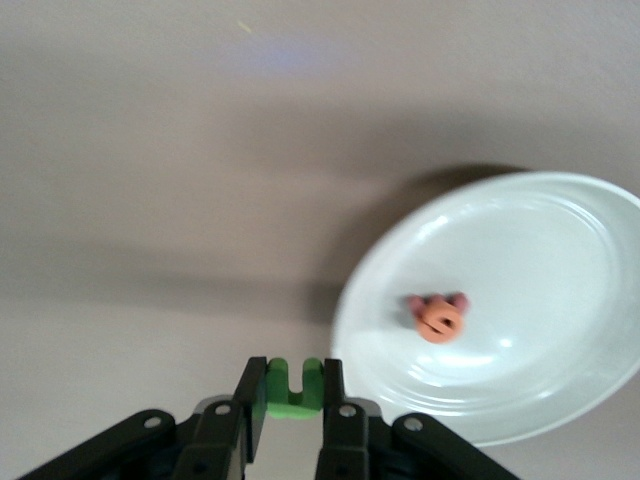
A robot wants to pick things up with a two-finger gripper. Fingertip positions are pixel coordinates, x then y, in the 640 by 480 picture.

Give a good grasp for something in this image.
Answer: [[426, 266], [452, 351]]

